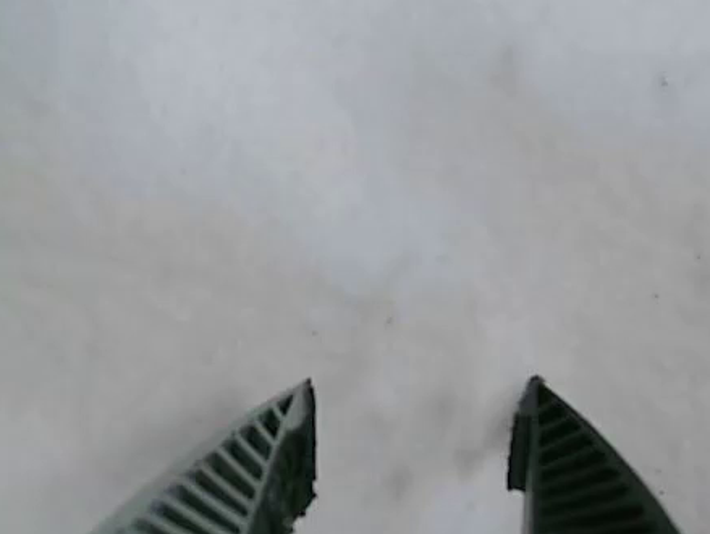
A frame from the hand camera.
1. Tell me how far into the scene the spot at pixel column 424, row 385 sits, measured from the camera. Use centimeters. No need to be exact.
14 cm
2. Tell me the distance from the camera to the spot at pixel column 71, row 80. Use centimeters. No need to be exact.
14 cm
3. Determine whether the spot at pixel column 629, row 13 or the spot at pixel column 607, row 492 is closer to the camera.
the spot at pixel column 607, row 492
